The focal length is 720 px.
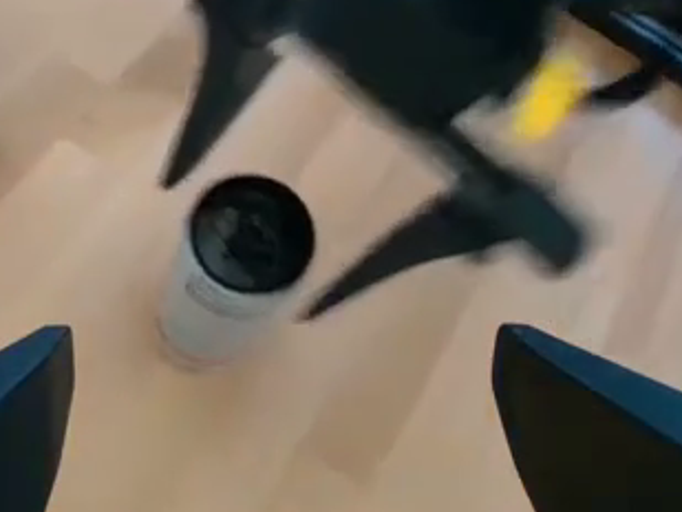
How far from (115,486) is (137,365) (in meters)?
0.069

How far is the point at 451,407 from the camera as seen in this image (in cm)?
47.0

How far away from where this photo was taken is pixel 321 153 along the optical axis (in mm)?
505

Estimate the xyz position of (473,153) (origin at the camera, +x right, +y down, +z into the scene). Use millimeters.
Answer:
(45, -36, 263)

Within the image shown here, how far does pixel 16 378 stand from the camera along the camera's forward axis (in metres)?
0.079

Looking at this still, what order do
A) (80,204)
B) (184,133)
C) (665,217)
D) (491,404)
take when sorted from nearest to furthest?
(184,133) → (80,204) → (491,404) → (665,217)

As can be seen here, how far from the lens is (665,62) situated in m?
0.635

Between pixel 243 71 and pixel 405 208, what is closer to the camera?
pixel 243 71

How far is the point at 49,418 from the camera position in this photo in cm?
9.0

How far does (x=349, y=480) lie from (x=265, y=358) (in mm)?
85

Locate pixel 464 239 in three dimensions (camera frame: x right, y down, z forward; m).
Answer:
(0.040, -0.006, 0.255)

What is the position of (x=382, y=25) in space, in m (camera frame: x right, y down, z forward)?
(0.011, -0.065, 0.203)

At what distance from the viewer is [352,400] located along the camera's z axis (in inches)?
17.66

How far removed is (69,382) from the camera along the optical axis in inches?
3.92

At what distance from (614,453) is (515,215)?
0.167 metres

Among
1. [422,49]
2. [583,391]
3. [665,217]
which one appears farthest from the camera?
[665,217]

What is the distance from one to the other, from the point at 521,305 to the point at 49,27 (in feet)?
1.239

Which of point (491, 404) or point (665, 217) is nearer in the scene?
point (491, 404)

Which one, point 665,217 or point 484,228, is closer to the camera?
point 484,228

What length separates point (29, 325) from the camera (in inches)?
15.54

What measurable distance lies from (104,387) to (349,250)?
7.21 inches

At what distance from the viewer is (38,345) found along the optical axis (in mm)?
92

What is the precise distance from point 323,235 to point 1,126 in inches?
8.79
